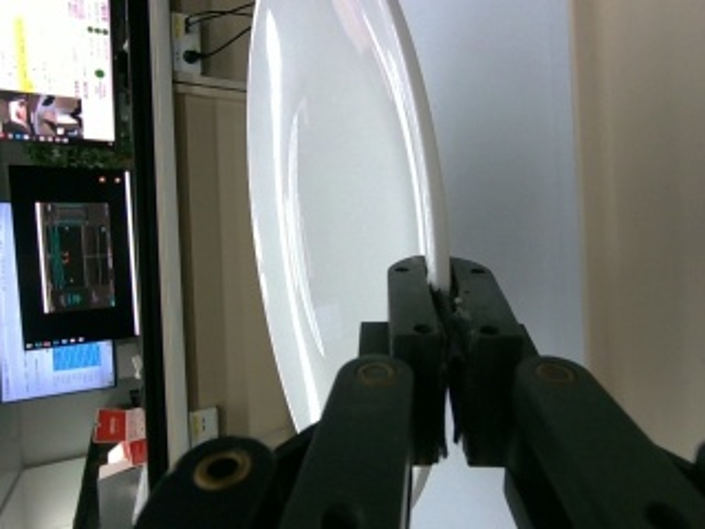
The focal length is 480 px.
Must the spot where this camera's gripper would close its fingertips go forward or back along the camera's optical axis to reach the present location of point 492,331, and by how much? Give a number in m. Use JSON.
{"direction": "back", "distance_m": 0.034}

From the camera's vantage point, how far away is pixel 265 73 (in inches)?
8.97

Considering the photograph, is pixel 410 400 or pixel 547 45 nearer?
pixel 410 400

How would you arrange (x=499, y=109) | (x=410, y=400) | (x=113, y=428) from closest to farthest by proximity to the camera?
(x=410, y=400)
(x=499, y=109)
(x=113, y=428)

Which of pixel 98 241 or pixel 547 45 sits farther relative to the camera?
pixel 98 241

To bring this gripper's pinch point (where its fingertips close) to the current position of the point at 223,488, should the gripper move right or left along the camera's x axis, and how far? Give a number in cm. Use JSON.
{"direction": "left", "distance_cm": 3.5}

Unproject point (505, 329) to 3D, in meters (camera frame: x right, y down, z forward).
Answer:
(0.025, 0.011, 0.077)

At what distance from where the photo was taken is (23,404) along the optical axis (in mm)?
3802

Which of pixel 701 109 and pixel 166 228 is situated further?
pixel 166 228

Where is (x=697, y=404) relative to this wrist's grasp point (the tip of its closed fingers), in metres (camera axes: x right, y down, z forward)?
(0.099, 0.041, 0.042)

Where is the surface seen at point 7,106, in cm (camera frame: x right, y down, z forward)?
(-108.5, -49.9, 161.2)

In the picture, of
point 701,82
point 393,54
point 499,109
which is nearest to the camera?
point 393,54

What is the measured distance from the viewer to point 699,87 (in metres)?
0.15

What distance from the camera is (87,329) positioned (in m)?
1.70

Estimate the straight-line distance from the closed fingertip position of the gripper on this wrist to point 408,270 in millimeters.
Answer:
9

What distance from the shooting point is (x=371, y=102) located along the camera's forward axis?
0.560ft

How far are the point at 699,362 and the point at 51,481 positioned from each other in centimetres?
477.6

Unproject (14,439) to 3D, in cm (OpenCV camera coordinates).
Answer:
(-251.8, 131.3, 380.8)

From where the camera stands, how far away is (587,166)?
182 millimetres

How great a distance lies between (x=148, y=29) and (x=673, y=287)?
3.539 feet

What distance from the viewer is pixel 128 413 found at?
5.715ft

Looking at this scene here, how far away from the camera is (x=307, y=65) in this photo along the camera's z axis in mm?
200

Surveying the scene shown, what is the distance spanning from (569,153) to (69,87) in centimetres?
183.9

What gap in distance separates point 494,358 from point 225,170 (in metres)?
1.51

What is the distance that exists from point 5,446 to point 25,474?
0.890 feet

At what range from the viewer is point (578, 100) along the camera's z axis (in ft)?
0.59

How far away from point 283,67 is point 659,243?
0.561 feet
